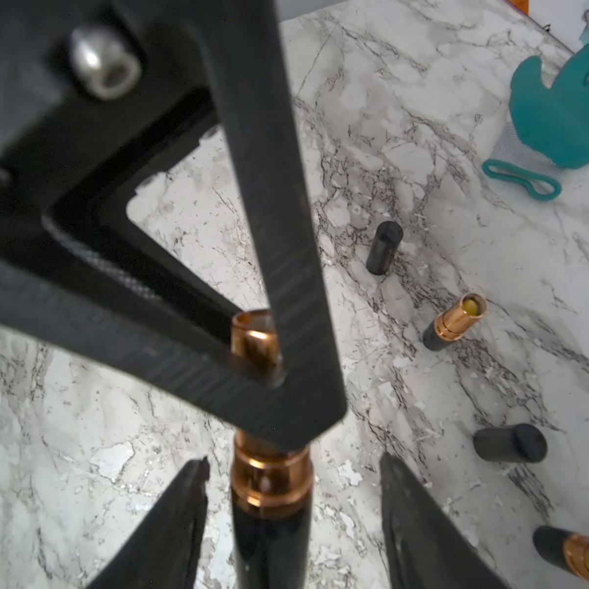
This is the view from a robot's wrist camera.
Operator: I need to point straight at the shiny copper lipstick tube seen at (572, 550). How much left/right, how much up/down? I need it in m. A rough figure will do.
Robot: 0.15 m to the right, 0.11 m down.
Operator: Along the approach axis only, how far from the fingertips to the shiny copper lipstick tube seen at (572, 550)? I need it in m. A rough figure will do.
Robot: About 0.04 m.
